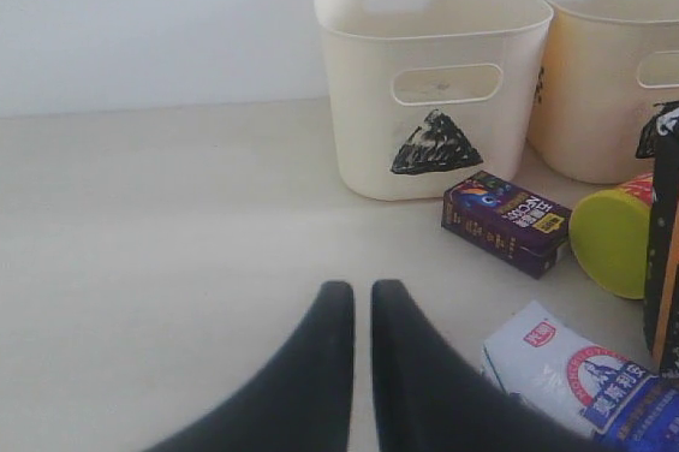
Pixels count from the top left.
[request] How far forward must the end effector still travel before its fingertips come level with the purple carton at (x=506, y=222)? Reply in plain English.
[reply] The purple carton is 266 mm ahead.
[request] Camera view: the purple carton left or right of the gripper? Reply in plain English.
[reply] Right, I think.
